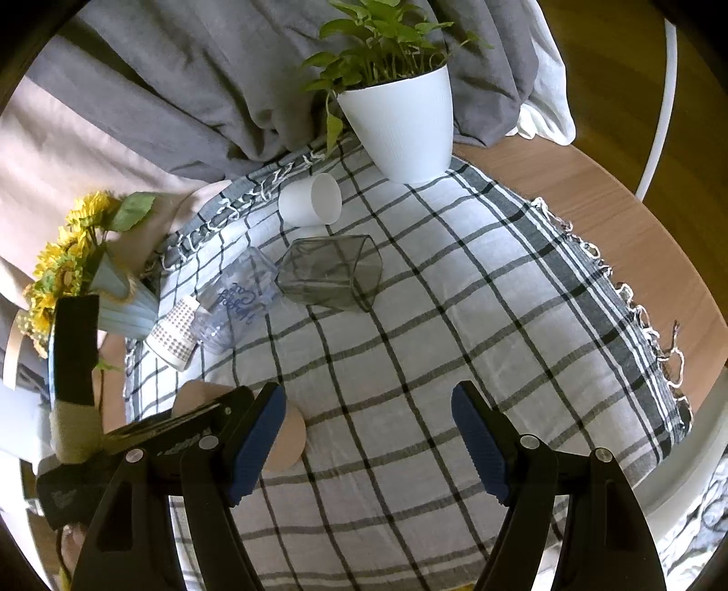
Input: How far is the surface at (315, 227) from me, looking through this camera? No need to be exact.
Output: The depth of the surface at (315, 227) is 0.36 metres.
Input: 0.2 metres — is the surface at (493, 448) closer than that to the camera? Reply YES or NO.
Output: YES.
